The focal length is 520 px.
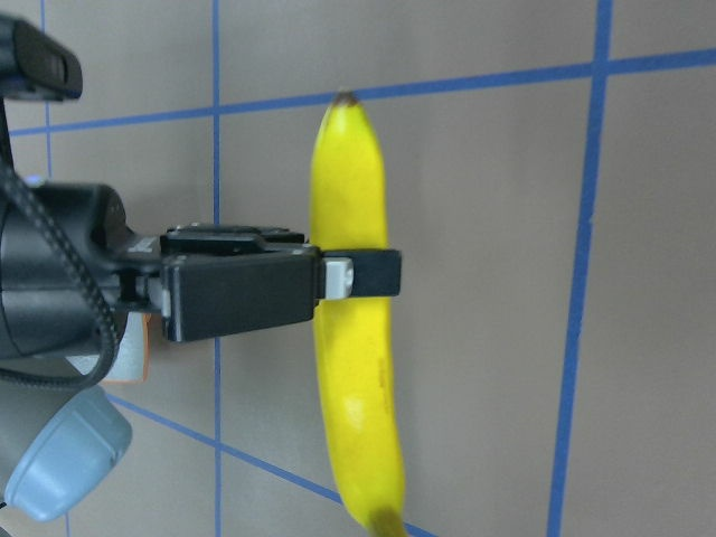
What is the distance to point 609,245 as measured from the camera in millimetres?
367

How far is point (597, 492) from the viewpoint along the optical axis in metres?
0.39

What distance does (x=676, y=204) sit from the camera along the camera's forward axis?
341 mm

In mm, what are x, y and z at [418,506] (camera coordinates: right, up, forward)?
(56, -224, 481)

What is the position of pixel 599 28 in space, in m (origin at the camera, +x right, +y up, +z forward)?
(0.167, 0.165, 0.357)

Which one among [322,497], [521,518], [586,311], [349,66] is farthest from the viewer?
[322,497]

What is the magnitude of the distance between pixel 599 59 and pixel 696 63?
0.194 feet

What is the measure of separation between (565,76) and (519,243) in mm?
125

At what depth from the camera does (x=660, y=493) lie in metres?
0.36

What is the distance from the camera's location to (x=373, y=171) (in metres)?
0.24

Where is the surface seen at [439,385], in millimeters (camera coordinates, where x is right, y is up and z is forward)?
(71, -105, 457)

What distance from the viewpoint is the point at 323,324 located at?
25.4cm

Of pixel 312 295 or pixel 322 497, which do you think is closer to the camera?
pixel 312 295

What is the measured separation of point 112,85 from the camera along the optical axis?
0.70m

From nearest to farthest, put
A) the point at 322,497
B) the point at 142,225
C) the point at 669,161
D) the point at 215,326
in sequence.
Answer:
the point at 215,326 < the point at 669,161 < the point at 322,497 < the point at 142,225

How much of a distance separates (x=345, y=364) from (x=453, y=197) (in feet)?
0.73

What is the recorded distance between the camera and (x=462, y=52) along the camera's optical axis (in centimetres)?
41.5

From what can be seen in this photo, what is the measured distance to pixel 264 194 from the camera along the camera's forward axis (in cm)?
55.6

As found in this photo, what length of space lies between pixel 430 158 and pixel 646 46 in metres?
0.17

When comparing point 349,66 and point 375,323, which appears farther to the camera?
point 349,66

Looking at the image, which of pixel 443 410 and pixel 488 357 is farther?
pixel 443 410

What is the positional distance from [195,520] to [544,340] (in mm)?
542

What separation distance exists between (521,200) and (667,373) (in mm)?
158
